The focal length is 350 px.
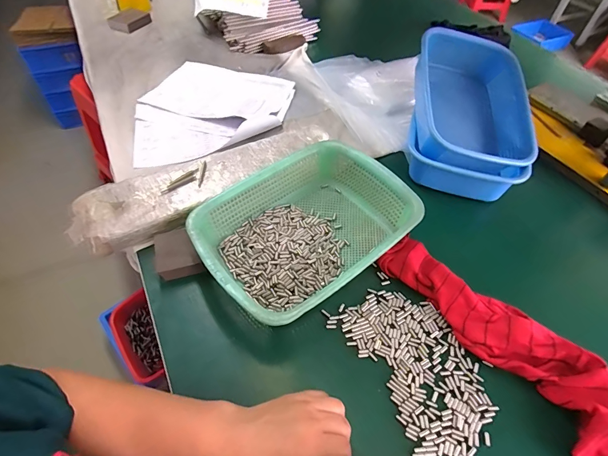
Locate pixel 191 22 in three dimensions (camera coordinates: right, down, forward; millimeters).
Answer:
(-320, -582, 979)

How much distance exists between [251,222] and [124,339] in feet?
2.582

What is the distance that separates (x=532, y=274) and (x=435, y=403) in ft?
1.537

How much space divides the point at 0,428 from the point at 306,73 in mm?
891

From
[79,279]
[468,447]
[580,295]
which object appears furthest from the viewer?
[79,279]

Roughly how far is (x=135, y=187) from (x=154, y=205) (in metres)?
0.050

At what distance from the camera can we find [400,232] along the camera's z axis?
0.464m

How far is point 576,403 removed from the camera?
39.2 cm

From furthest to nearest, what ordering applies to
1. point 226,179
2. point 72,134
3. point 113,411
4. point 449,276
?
point 72,134 > point 226,179 > point 449,276 > point 113,411

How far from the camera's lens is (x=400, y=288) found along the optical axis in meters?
0.504

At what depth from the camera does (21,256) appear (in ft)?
5.083

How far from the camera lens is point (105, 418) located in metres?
0.325

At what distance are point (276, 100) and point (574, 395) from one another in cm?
71.8

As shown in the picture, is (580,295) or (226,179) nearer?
(226,179)

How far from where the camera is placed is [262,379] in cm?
41.7

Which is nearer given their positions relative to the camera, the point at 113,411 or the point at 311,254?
the point at 113,411

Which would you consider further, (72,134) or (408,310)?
(72,134)

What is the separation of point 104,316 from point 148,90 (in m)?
0.713

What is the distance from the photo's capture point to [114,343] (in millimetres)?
1061

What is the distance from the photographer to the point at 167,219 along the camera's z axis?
0.523 meters

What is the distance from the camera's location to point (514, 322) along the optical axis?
0.441m

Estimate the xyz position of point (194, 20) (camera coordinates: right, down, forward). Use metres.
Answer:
(-0.310, -0.584, 0.974)

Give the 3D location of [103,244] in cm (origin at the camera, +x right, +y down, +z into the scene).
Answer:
(-28.4, 2.3, 48.9)
